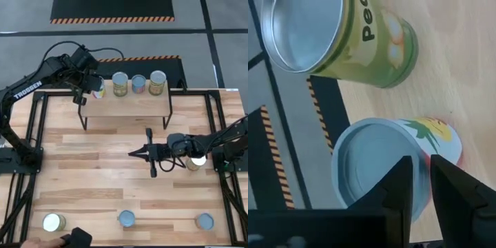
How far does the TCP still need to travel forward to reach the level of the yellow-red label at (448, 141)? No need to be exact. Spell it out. five centimetres
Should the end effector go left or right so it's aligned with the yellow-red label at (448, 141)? right
